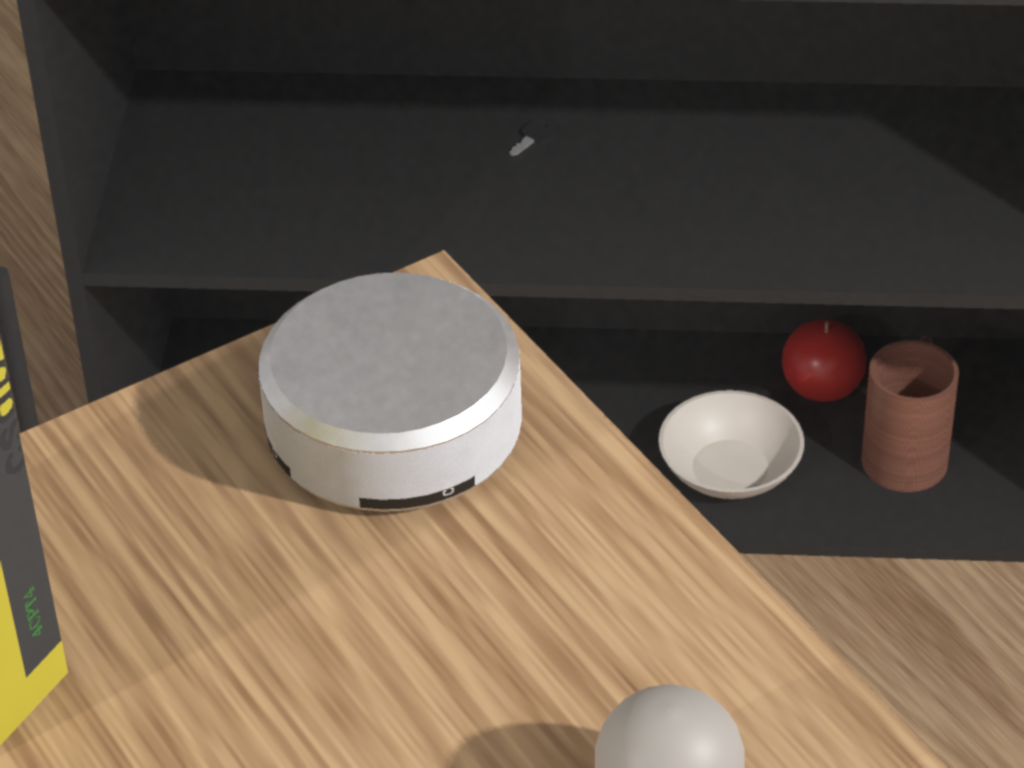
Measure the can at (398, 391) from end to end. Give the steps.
Physical size ≈ 8.3 cm
Opposite edges: (261, 395), (520, 388)
Size in the image = √((520 − 261)² + (395 − 388)²) = 259 px
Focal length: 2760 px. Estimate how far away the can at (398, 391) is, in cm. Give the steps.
Distance from the camera = focal length × physical size ÷ size in the image = 2760 × 8.3 ÷ 259 = 88.4 cm
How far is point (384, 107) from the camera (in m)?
2.05
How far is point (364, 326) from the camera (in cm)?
90.5
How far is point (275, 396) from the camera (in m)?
0.89
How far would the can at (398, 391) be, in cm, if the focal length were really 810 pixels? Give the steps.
Distance from the camera = focal length × physical size ÷ size in the image = 810 × 8.3 ÷ 259 = 26.0 cm
